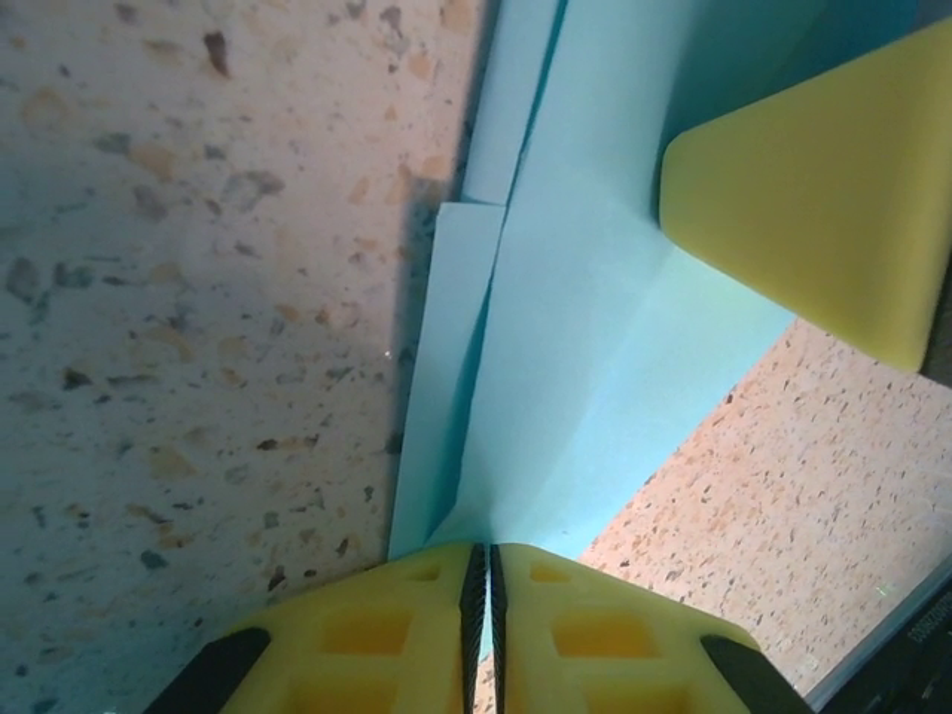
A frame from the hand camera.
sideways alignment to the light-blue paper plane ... 1.4cm right.
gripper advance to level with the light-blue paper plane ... 1.2cm.
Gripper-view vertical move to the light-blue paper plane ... Up.
